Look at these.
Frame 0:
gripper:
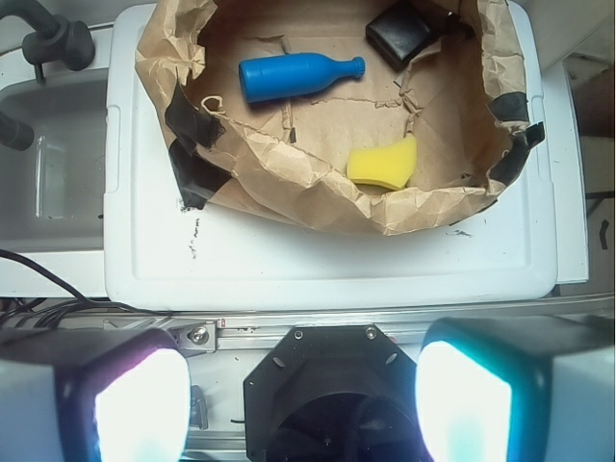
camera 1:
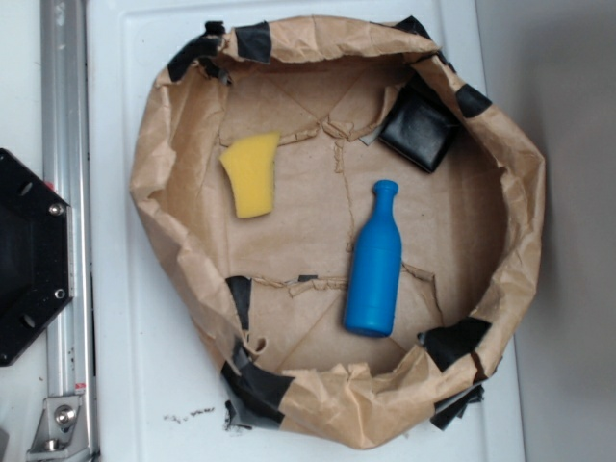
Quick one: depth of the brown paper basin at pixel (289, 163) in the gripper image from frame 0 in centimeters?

16.8 cm

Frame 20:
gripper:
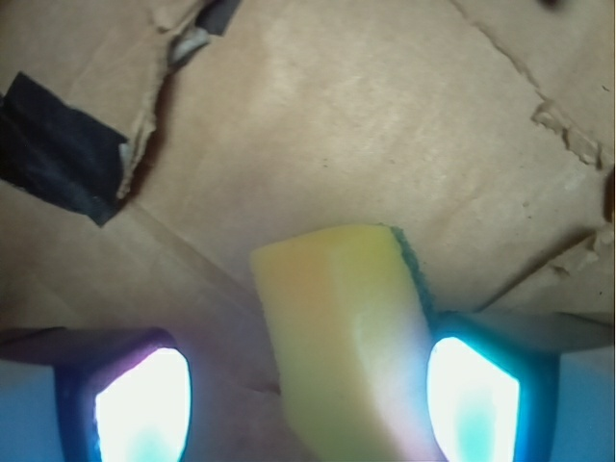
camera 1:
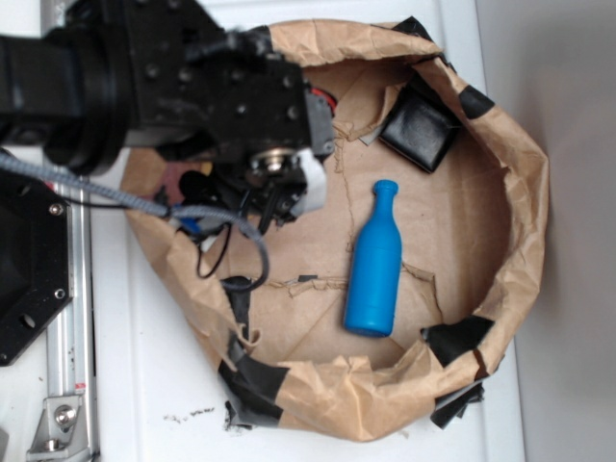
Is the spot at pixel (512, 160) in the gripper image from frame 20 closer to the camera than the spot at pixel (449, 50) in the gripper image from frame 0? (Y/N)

Y

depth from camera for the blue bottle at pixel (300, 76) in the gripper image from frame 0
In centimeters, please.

25.9 cm

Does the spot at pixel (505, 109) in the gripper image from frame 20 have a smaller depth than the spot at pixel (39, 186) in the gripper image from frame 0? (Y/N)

Y

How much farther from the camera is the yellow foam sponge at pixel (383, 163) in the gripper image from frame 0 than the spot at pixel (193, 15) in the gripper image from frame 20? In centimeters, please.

18.3 cm

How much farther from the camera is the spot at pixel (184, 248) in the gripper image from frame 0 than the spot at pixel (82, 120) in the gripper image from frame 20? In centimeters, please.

20.4 cm

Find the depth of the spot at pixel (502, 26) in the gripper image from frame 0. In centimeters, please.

18.3 cm

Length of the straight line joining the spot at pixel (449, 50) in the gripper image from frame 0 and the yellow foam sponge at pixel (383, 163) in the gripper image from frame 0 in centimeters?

12.8 cm

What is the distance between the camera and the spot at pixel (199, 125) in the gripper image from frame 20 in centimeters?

8.2 cm

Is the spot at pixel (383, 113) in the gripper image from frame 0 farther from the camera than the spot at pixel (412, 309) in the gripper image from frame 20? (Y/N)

Y

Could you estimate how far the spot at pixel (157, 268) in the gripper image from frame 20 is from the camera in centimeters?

8.9 cm

